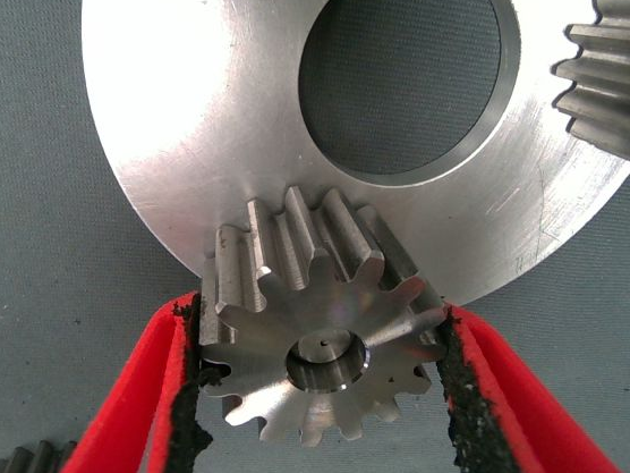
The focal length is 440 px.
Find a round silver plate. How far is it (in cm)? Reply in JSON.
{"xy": [201, 135], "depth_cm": 9.2}
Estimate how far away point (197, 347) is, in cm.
8.3
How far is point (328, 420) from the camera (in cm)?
9.1
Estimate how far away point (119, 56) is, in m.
0.082
